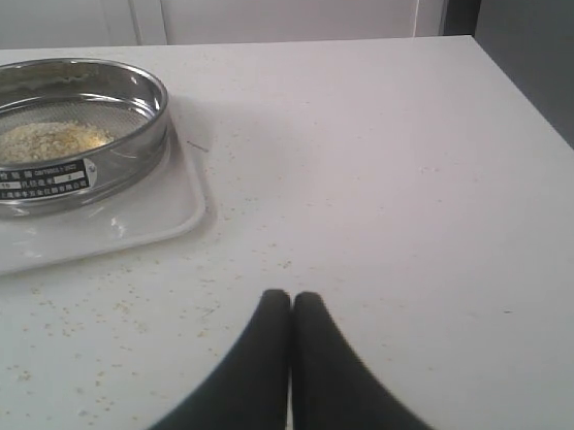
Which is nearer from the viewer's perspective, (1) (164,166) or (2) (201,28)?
(1) (164,166)

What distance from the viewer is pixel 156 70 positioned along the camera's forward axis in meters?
0.62

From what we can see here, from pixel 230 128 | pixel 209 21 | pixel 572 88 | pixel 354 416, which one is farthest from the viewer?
pixel 209 21

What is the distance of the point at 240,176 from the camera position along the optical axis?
439 mm

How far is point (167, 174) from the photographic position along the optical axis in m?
0.44

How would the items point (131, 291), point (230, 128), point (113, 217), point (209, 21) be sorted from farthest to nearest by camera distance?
point (209, 21) → point (230, 128) → point (113, 217) → point (131, 291)

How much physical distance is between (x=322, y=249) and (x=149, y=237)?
0.416 feet

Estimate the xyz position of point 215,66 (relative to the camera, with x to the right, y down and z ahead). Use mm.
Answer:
(-89, -184, 625)

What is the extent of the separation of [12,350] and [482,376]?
0.27 metres

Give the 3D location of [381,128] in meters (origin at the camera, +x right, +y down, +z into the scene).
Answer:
(0.093, -0.085, 0.494)

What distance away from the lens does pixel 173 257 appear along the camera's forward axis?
364 millimetres

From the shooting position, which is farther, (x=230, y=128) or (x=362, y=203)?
(x=230, y=128)

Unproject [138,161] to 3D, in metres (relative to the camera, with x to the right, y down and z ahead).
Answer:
(-0.118, -0.043, 0.407)

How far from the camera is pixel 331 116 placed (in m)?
0.52

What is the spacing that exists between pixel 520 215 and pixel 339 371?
34.7 centimetres

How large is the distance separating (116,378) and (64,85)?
0.34 metres

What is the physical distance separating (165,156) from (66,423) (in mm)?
239

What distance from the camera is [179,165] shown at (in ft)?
1.48

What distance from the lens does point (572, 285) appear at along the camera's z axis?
329 millimetres

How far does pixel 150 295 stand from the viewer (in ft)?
1.11

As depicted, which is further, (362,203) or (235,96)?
(235,96)

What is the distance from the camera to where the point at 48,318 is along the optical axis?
1.071ft

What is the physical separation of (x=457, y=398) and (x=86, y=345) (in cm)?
21.3
